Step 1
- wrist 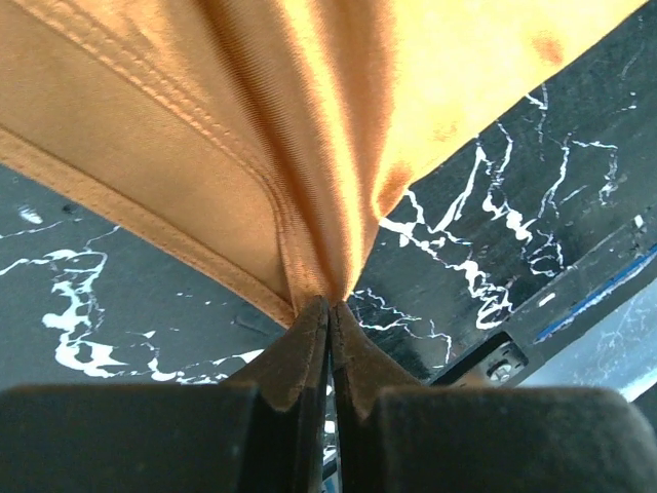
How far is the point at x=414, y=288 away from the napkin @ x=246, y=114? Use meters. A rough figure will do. 0.13 m
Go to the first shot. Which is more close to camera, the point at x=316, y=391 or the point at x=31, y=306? the point at x=316, y=391
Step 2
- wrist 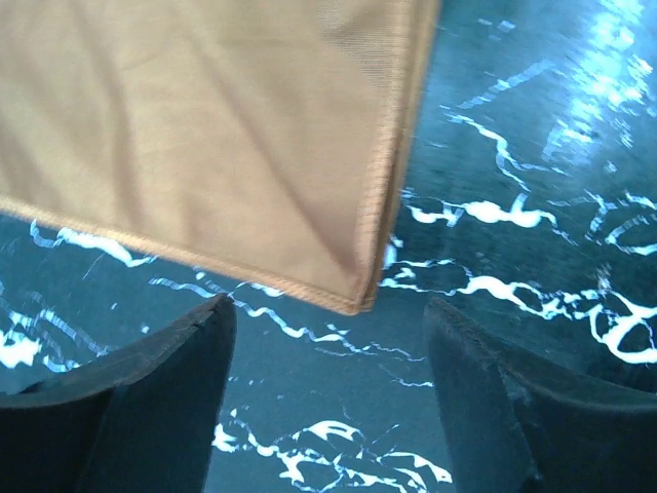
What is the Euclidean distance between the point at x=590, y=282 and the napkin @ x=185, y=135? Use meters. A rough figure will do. 0.20 m
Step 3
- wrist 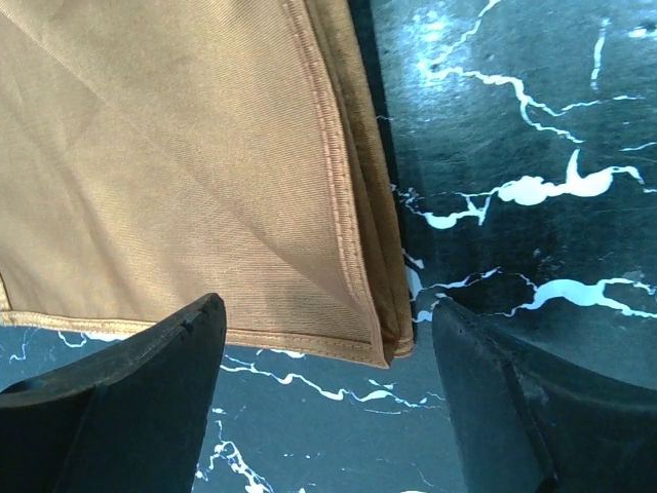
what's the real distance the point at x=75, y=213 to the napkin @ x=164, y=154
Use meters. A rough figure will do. 0.07 m
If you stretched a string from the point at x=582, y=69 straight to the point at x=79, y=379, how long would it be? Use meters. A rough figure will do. 0.13 m
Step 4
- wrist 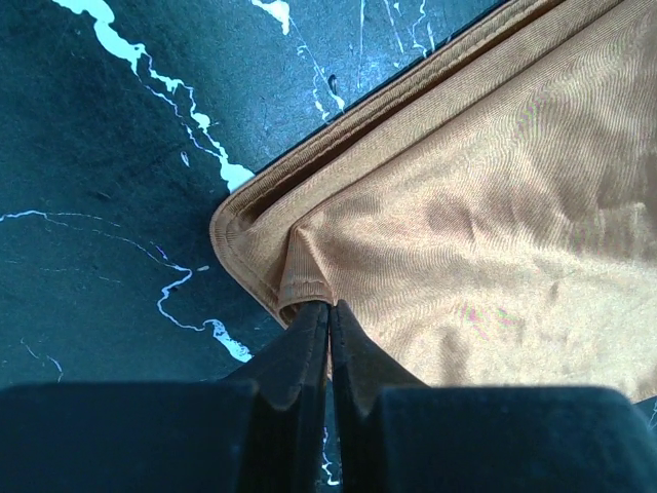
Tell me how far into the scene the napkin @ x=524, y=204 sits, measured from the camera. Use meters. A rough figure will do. 0.17 m
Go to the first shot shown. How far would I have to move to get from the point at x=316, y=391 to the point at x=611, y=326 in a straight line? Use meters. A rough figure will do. 0.42 m
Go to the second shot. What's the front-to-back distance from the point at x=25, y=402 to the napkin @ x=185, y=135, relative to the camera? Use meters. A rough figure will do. 0.16 m
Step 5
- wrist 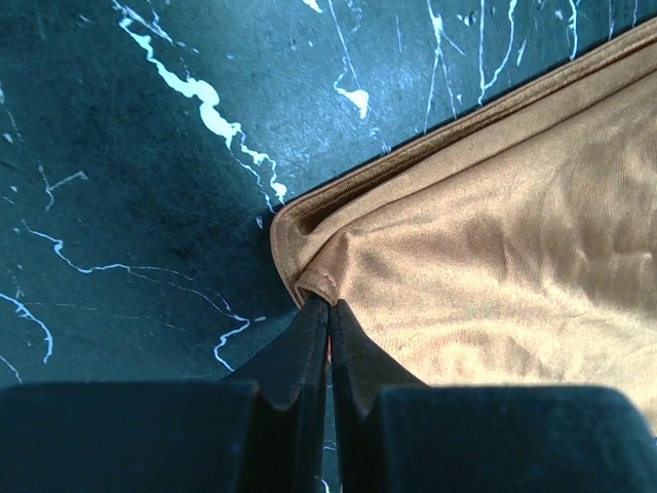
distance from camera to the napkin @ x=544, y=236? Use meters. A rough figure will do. 0.18 m
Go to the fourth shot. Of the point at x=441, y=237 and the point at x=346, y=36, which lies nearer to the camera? the point at x=346, y=36
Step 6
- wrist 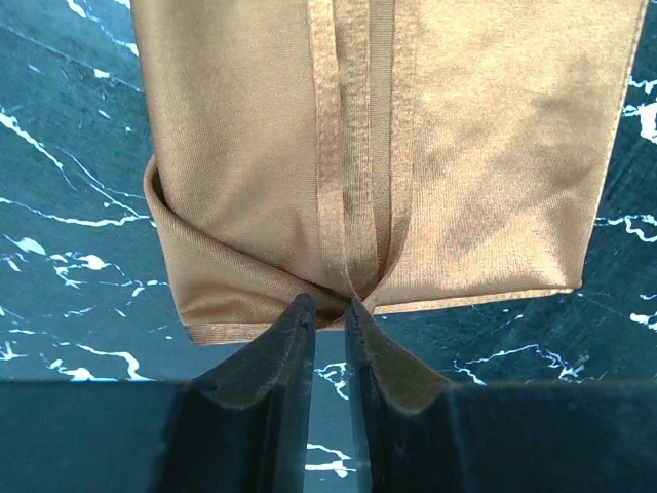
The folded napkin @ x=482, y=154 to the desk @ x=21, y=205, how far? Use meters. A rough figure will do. 0.17 m
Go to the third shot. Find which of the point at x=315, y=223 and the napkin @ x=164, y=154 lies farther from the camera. the napkin @ x=164, y=154
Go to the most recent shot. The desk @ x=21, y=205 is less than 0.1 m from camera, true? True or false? false
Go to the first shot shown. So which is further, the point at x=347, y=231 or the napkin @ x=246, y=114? the point at x=347, y=231
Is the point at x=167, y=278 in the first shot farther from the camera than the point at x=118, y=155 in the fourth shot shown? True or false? true
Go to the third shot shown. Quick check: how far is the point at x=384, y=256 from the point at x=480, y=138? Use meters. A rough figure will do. 0.05 m
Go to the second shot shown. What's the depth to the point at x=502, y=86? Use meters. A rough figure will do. 0.18 m
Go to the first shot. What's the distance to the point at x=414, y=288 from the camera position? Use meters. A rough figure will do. 0.23 m
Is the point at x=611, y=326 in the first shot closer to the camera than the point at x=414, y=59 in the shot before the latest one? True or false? false
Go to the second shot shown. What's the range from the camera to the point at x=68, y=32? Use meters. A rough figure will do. 0.22 m
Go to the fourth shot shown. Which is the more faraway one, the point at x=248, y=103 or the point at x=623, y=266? the point at x=623, y=266
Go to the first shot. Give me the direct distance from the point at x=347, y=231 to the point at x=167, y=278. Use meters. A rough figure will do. 0.07 m
